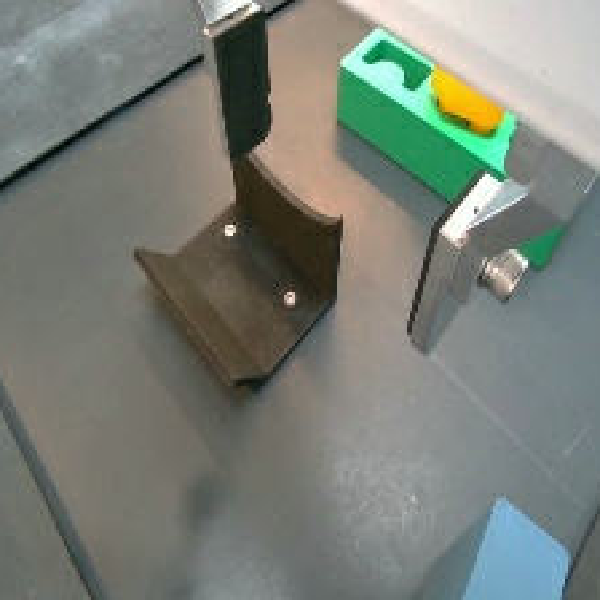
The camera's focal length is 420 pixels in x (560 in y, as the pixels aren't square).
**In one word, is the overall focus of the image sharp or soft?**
Soft

**How far is the fixture seen at (242, 293) from where the picture was taken?**
Approximately 340mm.

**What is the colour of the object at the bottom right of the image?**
Light blue

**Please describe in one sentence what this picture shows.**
Two metal gripper fingers with dark pads extend over a grey surface holding a dark bracket fastened by two screws, a green block with a yellow-orange piece in it, and a partly visible blue object.

**Work out which of the point at (54, 502) and the point at (54, 119) is closer to the camera.**
Should be the point at (54, 502).

**What is the depth value of the block seen at (403, 124)?**
Close to 385mm.

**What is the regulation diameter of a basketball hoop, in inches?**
A regulation basketball hoop is 18 inches in diameter.

